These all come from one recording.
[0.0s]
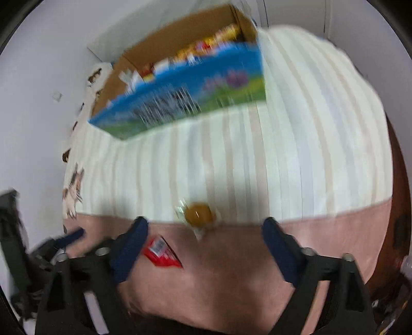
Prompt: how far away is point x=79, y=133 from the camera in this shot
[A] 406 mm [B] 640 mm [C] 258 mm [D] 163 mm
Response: [A] 406 mm

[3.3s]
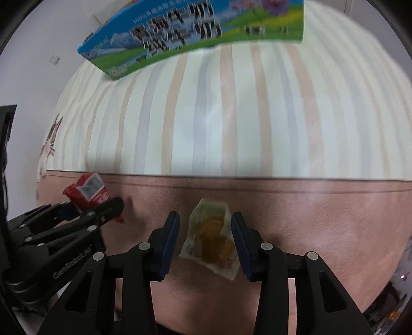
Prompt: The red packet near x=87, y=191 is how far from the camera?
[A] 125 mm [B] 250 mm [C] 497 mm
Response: [A] 125 mm

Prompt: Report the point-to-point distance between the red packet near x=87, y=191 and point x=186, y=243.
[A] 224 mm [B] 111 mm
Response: [B] 111 mm

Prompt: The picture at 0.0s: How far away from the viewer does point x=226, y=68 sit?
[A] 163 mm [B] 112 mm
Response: [A] 163 mm

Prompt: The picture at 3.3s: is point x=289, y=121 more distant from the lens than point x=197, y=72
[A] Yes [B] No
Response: [B] No

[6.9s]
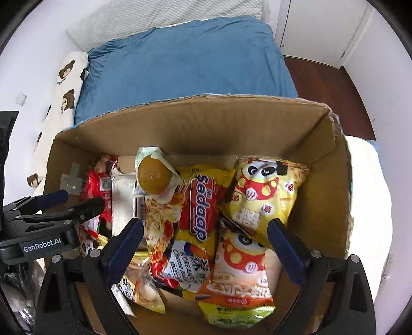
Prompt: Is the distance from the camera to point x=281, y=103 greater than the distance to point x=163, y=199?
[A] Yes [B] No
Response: [B] No

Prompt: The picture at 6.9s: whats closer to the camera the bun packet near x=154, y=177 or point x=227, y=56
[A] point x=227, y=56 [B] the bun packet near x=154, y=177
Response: [B] the bun packet near x=154, y=177

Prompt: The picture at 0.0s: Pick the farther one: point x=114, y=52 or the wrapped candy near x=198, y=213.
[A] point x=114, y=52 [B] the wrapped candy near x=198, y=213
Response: [A] point x=114, y=52

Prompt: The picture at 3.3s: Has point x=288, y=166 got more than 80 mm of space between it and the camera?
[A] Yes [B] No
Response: [A] Yes

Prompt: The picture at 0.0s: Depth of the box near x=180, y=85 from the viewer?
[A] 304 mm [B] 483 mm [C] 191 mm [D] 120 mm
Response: [C] 191 mm

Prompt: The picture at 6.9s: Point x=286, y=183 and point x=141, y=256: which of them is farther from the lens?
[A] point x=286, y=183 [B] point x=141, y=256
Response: [B] point x=141, y=256

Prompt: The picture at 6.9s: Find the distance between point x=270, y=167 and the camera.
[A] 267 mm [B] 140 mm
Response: [B] 140 mm

